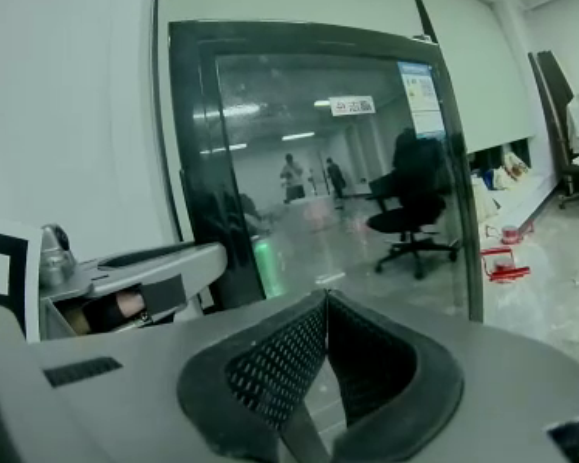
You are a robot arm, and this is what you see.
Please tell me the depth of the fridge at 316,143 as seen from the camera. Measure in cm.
Roughly 22.6 cm.
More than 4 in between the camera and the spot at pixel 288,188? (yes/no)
Yes
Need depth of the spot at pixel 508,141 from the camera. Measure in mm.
1611 mm.
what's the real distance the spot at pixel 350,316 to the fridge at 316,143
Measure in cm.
They're about 18.0 cm apart.
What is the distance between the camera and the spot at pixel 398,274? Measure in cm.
Around 28.7 cm.
